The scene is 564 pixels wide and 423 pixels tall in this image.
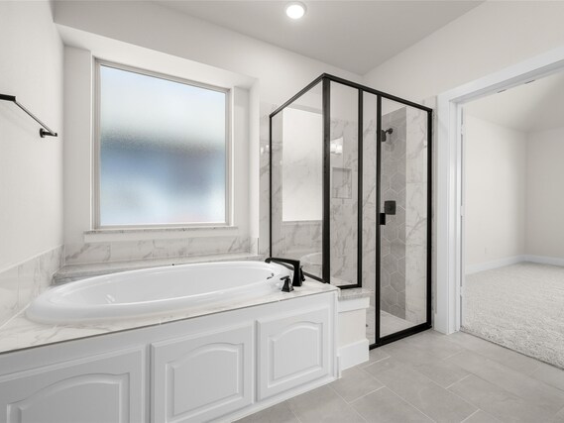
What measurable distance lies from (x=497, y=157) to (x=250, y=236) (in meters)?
5.04

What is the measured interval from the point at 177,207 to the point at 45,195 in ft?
3.29

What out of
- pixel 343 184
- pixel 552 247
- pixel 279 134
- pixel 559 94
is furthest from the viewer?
pixel 552 247

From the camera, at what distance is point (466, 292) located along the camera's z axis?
3433 millimetres

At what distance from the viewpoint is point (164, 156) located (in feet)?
8.45

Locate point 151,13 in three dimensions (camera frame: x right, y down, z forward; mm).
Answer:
(-1047, -1598, 2204)

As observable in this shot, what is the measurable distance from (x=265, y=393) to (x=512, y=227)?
5.89 metres

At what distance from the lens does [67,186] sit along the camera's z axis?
7.17ft

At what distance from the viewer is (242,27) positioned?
246 centimetres

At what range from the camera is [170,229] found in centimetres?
251

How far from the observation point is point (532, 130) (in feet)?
17.0

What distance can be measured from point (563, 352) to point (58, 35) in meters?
4.43

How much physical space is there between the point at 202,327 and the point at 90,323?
1.56 feet

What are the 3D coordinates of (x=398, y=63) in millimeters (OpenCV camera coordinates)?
(1258, -1582, 2799)

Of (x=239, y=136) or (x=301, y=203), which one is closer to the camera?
(x=301, y=203)

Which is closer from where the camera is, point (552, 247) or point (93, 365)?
point (93, 365)

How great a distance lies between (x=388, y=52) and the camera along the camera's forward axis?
2799 millimetres

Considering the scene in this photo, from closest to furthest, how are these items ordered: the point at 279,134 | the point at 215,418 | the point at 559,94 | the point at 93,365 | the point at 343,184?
1. the point at 93,365
2. the point at 215,418
3. the point at 343,184
4. the point at 279,134
5. the point at 559,94

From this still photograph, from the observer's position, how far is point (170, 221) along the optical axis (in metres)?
2.61

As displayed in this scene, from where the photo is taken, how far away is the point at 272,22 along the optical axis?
2376 mm

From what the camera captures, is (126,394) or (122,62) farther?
(122,62)

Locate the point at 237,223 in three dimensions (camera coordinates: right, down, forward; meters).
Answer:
(-0.46, 0.12, 2.80)

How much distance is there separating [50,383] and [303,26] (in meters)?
2.92
